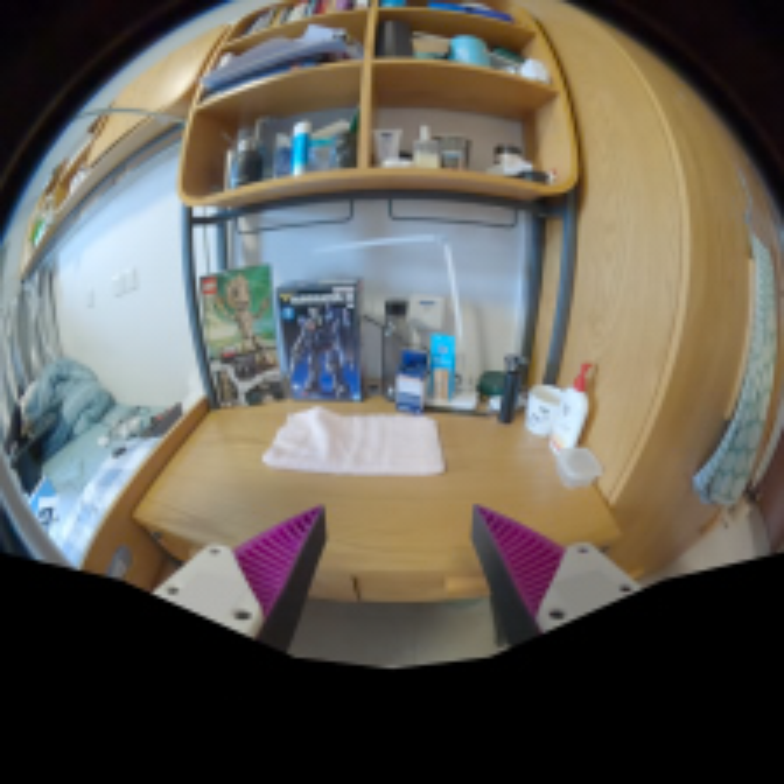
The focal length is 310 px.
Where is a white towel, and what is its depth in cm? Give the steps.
Location: (355, 442)
Edge pixels: (279, 437), (440, 449)
Span in the image = sqrt((440 - 279)^2 + (449 - 437)^2) = 161 px
Physical span ≈ 34.6 cm
Distance from the camera = focal length * physical span / span in the image = 310 * 34.6 / 161 = 66.6 cm
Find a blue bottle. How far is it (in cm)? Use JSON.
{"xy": [442, 365], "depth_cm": 71.7}
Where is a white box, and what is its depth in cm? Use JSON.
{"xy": [558, 418], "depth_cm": 57.6}
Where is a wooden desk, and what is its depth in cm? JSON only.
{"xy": [334, 526], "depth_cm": 44.6}
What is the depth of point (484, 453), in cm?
60.8
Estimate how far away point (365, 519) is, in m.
0.462
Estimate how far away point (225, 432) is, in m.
0.668
